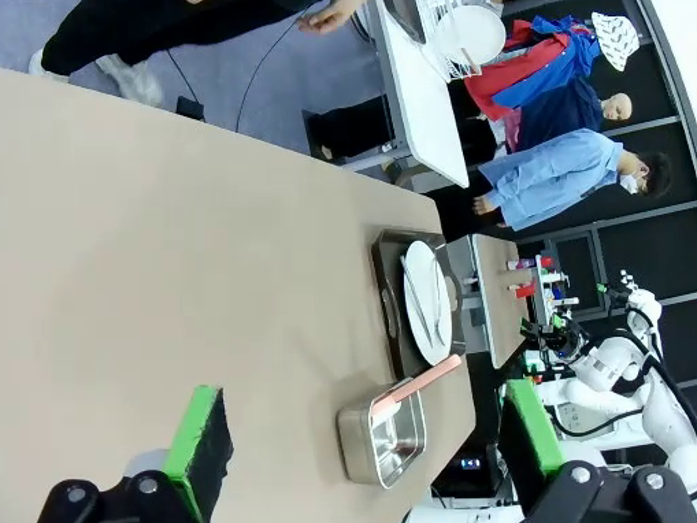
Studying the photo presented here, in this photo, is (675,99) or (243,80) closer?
(243,80)

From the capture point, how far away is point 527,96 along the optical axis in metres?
1.96

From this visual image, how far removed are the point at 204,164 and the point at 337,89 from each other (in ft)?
8.42

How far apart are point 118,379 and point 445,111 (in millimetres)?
1455

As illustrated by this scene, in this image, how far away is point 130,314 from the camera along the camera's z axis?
1.277ft

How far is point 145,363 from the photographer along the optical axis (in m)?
0.39

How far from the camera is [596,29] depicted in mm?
1881

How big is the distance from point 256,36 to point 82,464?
2270 mm

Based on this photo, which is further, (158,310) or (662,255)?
(662,255)

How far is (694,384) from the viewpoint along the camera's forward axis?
3978 millimetres

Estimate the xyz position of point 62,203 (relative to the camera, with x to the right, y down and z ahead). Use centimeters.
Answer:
(-22.5, -4.5, 34.5)

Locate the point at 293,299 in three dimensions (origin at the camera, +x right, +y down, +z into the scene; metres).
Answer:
(-0.067, 0.046, 0.608)

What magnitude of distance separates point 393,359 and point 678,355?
4.59 metres

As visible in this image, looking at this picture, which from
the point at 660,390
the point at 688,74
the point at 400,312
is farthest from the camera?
the point at 688,74

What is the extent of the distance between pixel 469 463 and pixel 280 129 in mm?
1957

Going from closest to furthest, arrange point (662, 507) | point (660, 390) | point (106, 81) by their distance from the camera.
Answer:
point (662, 507)
point (660, 390)
point (106, 81)

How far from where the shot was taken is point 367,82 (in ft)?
10.96

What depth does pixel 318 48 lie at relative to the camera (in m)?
2.77

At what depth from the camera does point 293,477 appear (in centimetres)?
53.2

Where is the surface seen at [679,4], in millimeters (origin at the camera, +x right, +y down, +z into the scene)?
(3170, -2466, 3560)

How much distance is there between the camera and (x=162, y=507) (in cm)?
8.9

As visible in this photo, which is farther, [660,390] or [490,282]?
[490,282]

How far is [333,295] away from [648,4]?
4.95 meters
